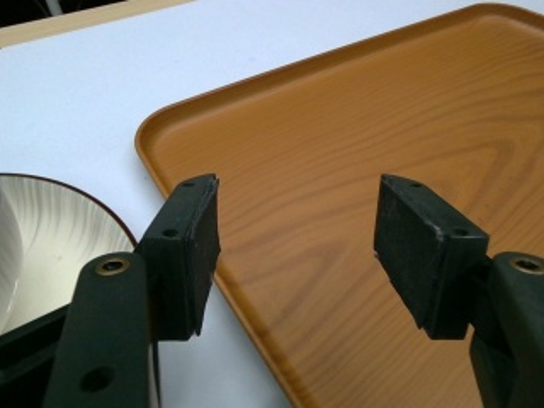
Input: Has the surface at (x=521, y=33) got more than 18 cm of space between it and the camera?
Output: yes
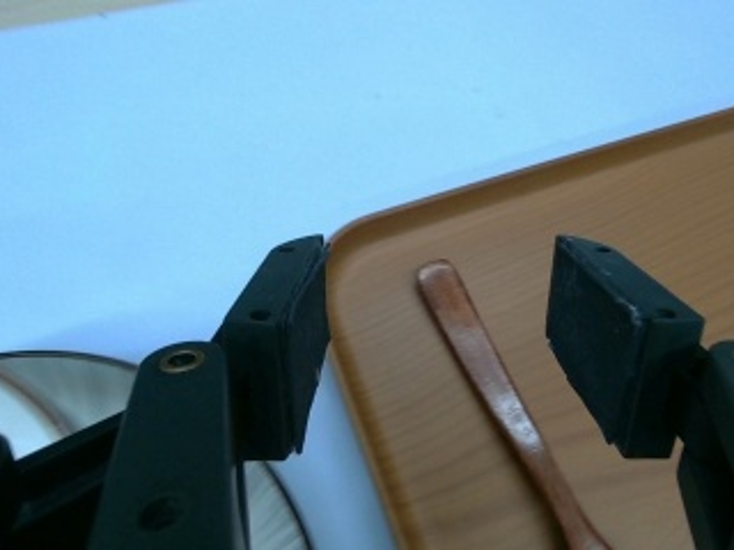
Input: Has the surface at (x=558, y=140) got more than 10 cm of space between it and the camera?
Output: yes
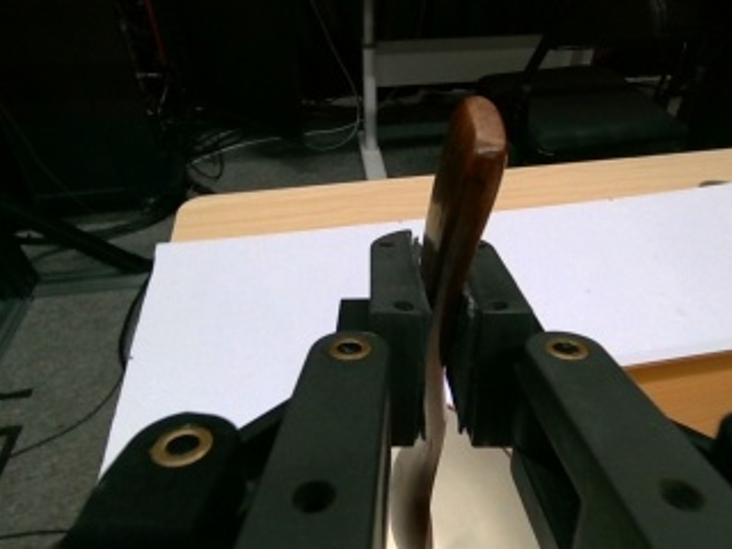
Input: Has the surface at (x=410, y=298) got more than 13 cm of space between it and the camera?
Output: no
